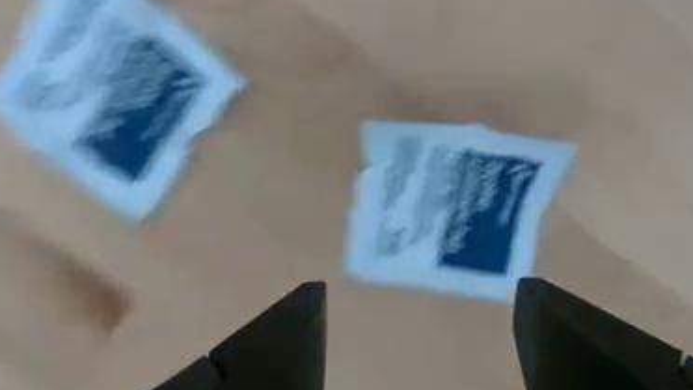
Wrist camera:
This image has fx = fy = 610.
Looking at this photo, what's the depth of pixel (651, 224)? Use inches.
about 6.0 inches
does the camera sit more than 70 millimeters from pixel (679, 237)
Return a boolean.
true
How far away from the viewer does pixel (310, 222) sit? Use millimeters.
about 159 millimeters
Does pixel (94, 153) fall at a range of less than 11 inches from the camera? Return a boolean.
true
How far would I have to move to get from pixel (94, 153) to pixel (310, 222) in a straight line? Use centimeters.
about 5.8 centimeters
